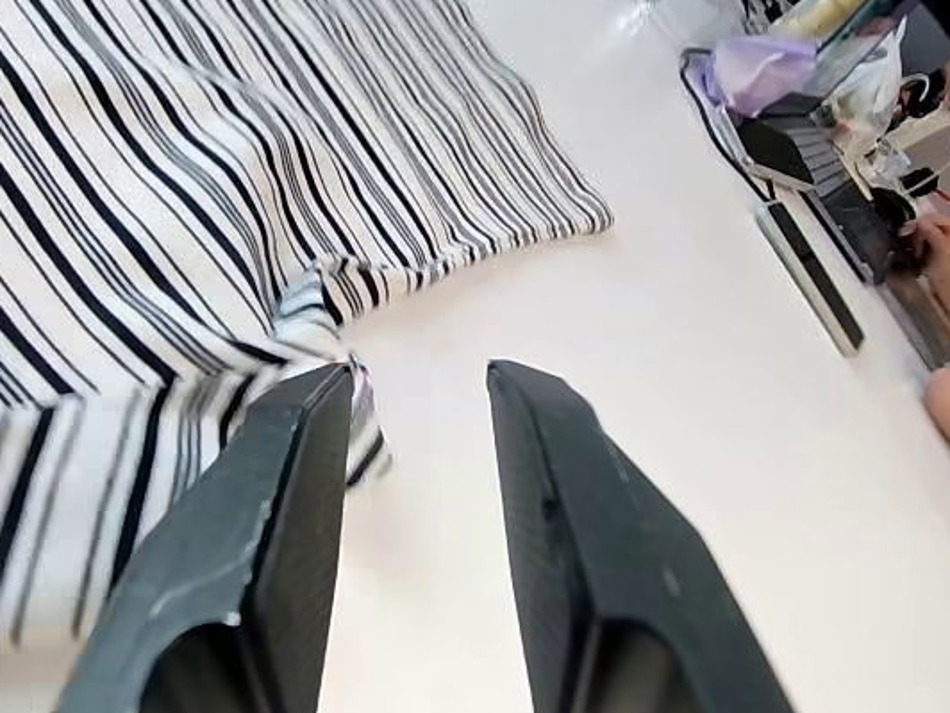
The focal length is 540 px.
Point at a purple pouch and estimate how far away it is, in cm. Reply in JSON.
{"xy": [749, 74], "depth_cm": 55.9}
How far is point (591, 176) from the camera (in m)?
0.335
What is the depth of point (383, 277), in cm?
19.9
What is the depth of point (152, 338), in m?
0.137
